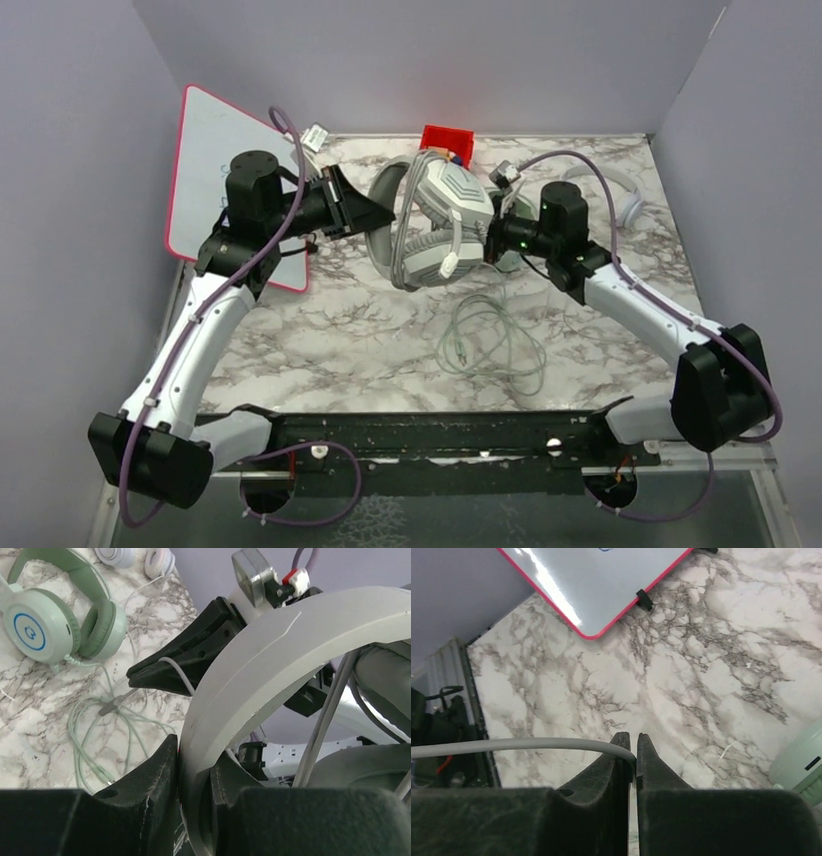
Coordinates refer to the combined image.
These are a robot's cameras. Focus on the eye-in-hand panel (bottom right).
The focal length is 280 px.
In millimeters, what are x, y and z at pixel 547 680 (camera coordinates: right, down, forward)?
(-120, -38, 508)

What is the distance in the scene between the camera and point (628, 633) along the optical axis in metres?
0.471

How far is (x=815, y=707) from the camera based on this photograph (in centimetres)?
29.7

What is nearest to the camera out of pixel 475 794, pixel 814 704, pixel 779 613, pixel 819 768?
pixel 475 794

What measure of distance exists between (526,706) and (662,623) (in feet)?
0.899

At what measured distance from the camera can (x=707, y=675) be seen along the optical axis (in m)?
0.374

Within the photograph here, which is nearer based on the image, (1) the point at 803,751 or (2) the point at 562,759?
(1) the point at 803,751

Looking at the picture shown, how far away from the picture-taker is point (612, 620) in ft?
1.524

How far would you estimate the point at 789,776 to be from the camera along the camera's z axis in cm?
21.5

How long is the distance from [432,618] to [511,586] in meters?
0.186

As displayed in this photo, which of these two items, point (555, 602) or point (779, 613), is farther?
point (555, 602)

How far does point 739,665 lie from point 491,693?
1.497 feet

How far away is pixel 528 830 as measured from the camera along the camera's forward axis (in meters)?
0.032

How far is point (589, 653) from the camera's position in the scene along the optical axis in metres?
0.492

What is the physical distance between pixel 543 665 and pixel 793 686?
0.412m

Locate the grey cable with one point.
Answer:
(499,745)

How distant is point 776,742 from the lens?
0.301 m

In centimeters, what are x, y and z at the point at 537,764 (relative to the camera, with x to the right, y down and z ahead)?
(-11.9, 9.6, 44.0)
